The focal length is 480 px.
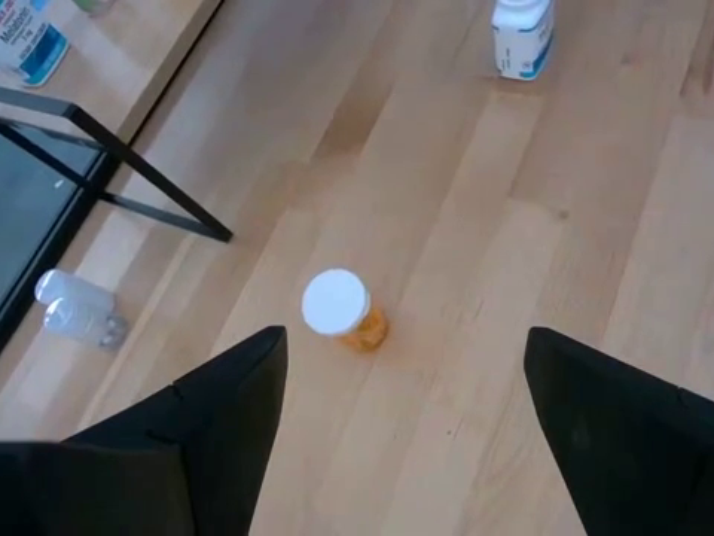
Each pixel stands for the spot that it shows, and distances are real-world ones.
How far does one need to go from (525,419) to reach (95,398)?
1.211 ft

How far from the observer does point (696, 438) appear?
0.058 meters

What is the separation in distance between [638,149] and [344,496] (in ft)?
1.084

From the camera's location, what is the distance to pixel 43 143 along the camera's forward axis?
53.5cm

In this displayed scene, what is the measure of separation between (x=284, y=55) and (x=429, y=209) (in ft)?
0.888

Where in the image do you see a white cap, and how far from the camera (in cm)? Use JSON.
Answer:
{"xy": [341, 310], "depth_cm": 31.3}

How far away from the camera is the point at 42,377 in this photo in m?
0.467

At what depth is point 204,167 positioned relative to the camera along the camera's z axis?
0.507 meters

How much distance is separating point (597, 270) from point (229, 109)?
40.5cm

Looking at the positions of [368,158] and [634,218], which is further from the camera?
[368,158]

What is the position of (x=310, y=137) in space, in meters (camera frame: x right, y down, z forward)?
(-0.046, -0.127, 0.473)

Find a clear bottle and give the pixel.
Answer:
(81, 307)

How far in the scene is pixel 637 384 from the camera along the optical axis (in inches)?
2.90

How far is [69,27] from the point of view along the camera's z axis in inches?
16.45

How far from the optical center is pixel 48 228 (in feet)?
1.712

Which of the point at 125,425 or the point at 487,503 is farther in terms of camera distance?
the point at 487,503

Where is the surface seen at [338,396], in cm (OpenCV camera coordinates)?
(-1.4, 9.6, 35.9)

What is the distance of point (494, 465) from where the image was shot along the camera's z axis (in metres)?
0.305

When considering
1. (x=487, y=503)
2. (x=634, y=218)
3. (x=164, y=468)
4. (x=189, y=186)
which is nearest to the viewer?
(x=164, y=468)
